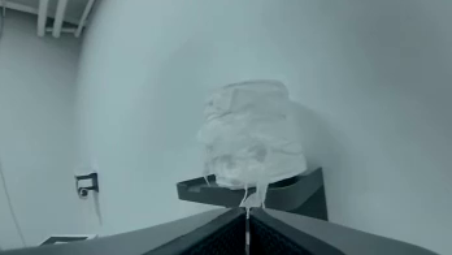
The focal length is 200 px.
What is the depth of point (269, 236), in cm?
8.6
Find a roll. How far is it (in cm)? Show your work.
Location: (252, 130)
Edge pixels: (241, 82), (258, 190)
Size in the image = sqrt((258 - 241)^2 + (190 - 82)^2) = 109 px
Physical size ≈ 9.9 cm
Distance = focal length * physical size / size in the image = 200 * 9.9 / 109 = 18.2 cm
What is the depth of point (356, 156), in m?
0.203
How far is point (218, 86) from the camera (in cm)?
33.2
